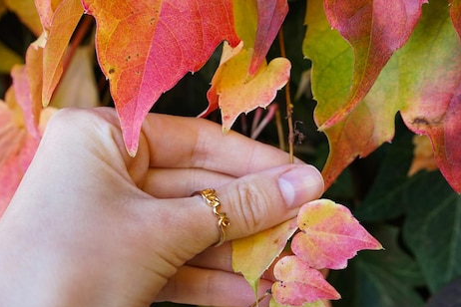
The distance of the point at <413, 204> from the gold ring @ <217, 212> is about 6.2 inches.
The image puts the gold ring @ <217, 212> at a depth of 13.2 inches.
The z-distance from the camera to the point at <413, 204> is 18.0 inches.
